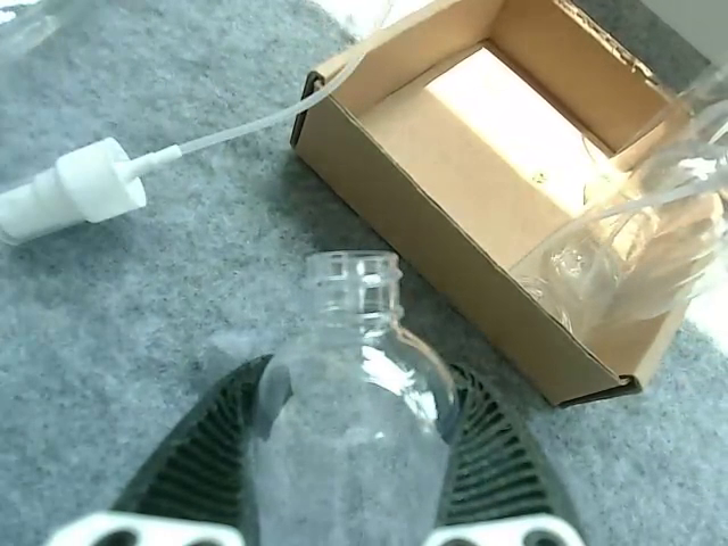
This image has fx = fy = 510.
Estimate how far from the lens pixel (617, 490) is. Report lengths in centimeters. Digits only.
19.2
How far away from the viewer does pixel (300, 124) sit, in centimeters? Digits only.
19.6
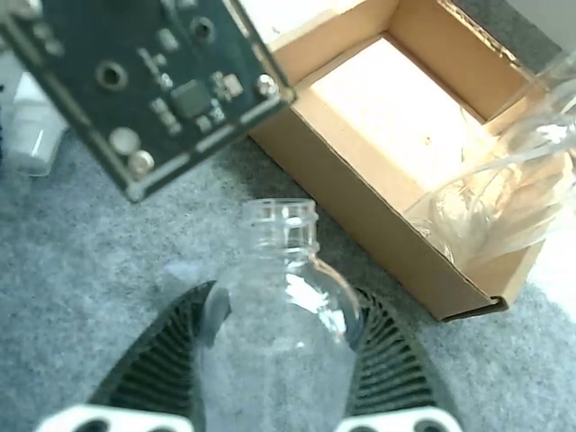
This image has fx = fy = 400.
Estimate how far from the lens pixel (332, 202) is. Report lengths in centimeters. Digits only.
19.5
How far away from the viewer does pixel (34, 291) sit, in centimeters? Digits only.
14.9
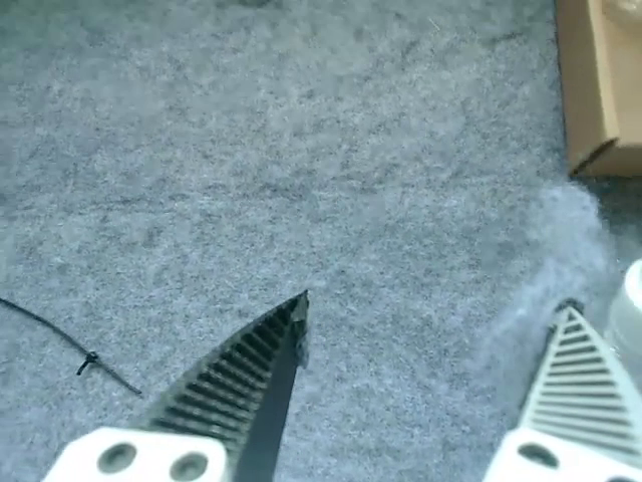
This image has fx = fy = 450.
Estimate how far from the lens pixel (63, 427) is. Report lengths in centimeters. Digits only.
24.1
How far away from the viewer does pixel (316, 427) sit, in centimeters? Digits only.
22.2
